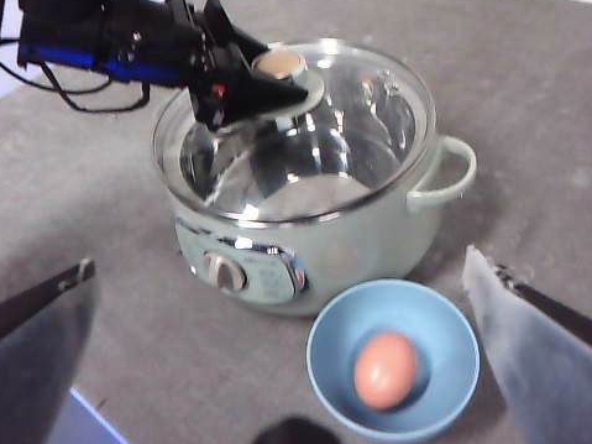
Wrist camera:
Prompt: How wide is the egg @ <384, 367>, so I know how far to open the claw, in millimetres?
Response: 44 millimetres.

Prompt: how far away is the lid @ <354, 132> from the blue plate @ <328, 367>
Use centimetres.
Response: 23.6 centimetres.

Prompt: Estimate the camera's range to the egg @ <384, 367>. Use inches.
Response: 15.9 inches.

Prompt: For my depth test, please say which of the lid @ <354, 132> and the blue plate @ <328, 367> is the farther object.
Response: The lid.

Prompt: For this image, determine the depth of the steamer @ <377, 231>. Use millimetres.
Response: 418 millimetres.

